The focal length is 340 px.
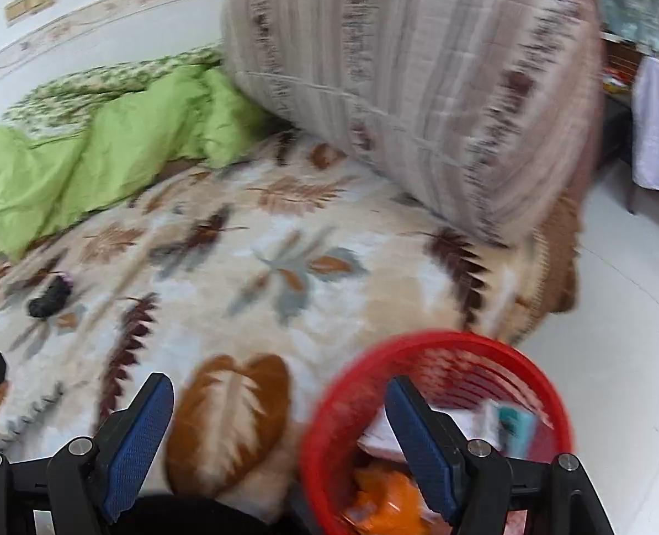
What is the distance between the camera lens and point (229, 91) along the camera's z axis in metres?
0.699

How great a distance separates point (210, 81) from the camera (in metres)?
0.726

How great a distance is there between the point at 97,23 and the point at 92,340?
1.014 m

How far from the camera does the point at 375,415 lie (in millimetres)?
302

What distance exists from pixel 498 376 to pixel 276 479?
0.729ft

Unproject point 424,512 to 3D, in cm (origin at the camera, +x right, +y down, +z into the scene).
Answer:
(9.5, 21.4, 23.7)

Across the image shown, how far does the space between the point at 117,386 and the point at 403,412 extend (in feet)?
0.967

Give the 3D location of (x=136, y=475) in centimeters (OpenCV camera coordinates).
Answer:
(-5.0, 5.6, 6.7)

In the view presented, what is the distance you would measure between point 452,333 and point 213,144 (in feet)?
1.996

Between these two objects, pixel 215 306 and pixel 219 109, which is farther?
pixel 219 109

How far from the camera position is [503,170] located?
11.19 inches

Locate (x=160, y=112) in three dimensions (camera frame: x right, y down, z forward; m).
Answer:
(-0.379, -0.370, 0.659)

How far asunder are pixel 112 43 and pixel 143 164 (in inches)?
21.20

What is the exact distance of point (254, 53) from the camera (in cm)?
59.4

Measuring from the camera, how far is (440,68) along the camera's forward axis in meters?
0.299

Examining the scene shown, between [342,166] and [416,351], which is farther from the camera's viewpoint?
[342,166]

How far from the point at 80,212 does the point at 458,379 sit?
0.813 m

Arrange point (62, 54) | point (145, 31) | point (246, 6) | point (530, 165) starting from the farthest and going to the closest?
point (145, 31), point (62, 54), point (246, 6), point (530, 165)

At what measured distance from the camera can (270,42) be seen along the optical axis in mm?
541

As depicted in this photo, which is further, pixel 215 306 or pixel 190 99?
pixel 190 99

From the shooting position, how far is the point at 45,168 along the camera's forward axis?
555mm

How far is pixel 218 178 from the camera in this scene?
61.4 centimetres

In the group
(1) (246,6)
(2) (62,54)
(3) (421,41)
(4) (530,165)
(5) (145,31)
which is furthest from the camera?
(5) (145,31)
